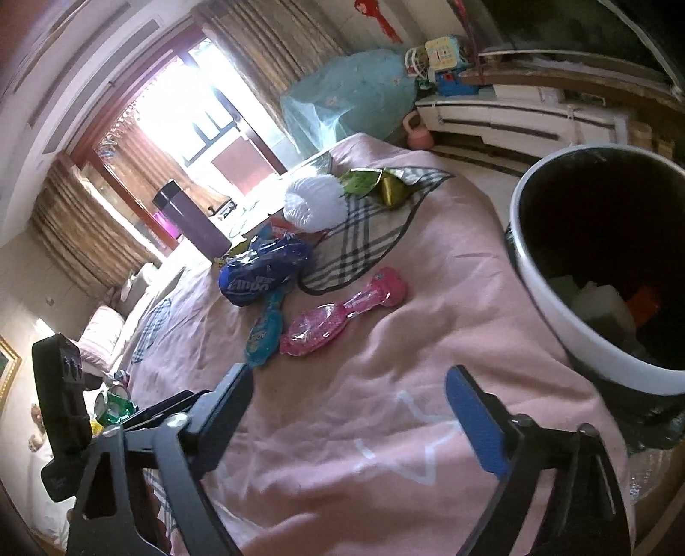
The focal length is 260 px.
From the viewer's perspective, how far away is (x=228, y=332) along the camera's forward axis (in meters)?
0.286

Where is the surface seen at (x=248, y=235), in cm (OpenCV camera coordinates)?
(-15.6, -9.2, 38.5)

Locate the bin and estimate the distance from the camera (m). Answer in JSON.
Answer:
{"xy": [557, 308], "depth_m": 0.091}

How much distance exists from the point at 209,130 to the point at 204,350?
389.2 centimetres

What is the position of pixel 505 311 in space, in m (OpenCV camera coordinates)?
(0.083, 0.009, 0.120)

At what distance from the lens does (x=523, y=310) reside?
0.372 ft

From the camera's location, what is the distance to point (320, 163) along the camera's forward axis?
1.401 feet

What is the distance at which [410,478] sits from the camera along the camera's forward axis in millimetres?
97

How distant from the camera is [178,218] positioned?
0.429 m

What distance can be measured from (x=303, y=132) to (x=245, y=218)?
168.3 cm

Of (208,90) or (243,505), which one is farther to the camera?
(208,90)

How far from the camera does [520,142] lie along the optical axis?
2.592 feet

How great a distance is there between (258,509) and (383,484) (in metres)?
0.095

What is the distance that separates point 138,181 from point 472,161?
3.959 meters

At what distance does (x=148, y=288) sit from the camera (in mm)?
1749

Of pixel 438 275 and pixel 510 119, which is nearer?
pixel 438 275

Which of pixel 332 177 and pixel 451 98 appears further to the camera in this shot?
pixel 451 98

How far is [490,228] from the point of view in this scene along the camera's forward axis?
0.550 feet
